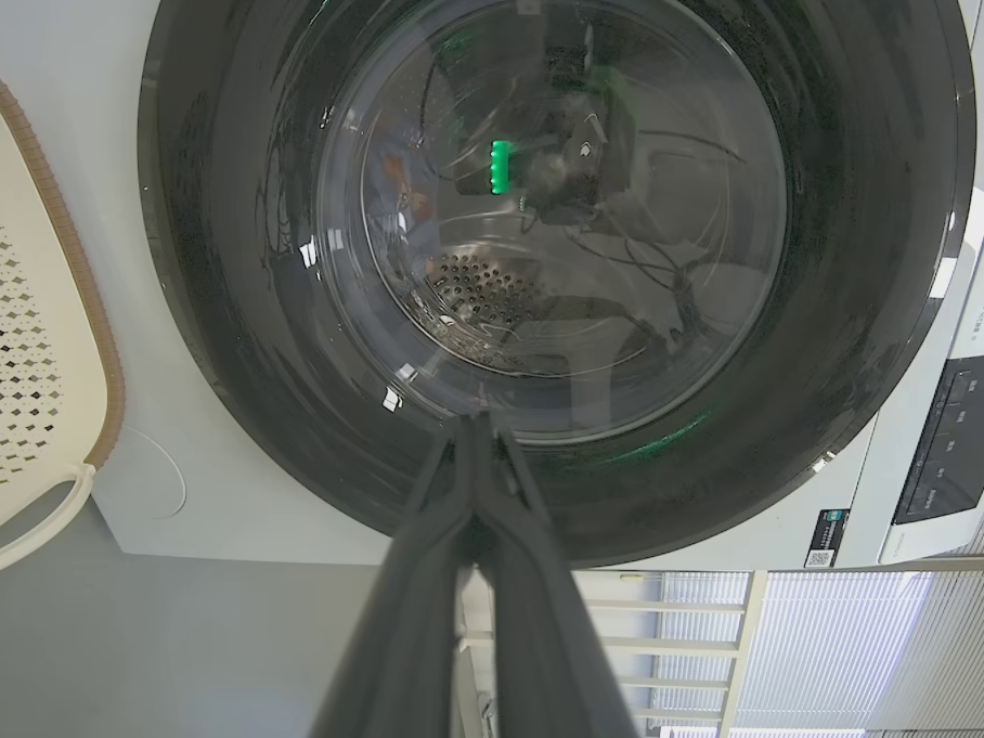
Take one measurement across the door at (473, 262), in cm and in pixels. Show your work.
Real span ≈ 45.9 cm
Edge pixels: (155, 262), (940, 262)
Span in pixels = 940 − 155 = 785 px
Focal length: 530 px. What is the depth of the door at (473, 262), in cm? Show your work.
Distance from the camera = focal length × real span ÷ span in pixels = 530 × 45.9 ÷ 785 = 31.0 cm
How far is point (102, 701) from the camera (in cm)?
52.0
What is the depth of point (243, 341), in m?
0.351
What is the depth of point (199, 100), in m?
0.290
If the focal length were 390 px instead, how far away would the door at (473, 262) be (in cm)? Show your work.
Distance from the camera = focal length × real span ÷ span in pixels = 390 × 45.9 ÷ 785 = 22.8 cm
